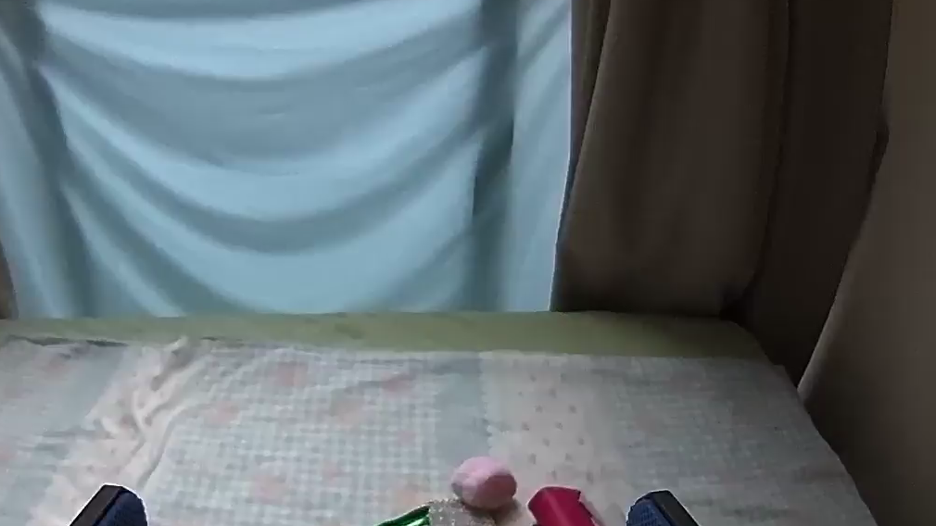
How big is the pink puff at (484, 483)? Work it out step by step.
Actual span ≈ 6.4 cm
Edge pixels: (464, 504), (504, 464)
Span in pixels = √((504 - 464)² + (504 - 464)²) = 57 px
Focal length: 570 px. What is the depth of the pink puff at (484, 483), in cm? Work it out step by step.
Distance = focal length · actual span / span in pixels = 570 · 6.4 / 57 = 64.0 cm
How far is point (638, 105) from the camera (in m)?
0.767
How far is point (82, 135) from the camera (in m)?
1.006
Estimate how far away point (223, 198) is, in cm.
109.3
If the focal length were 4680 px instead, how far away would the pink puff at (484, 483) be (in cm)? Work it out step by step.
Distance = focal length · actual span / span in pixels = 4680 · 6.4 / 57 = 525.5 cm
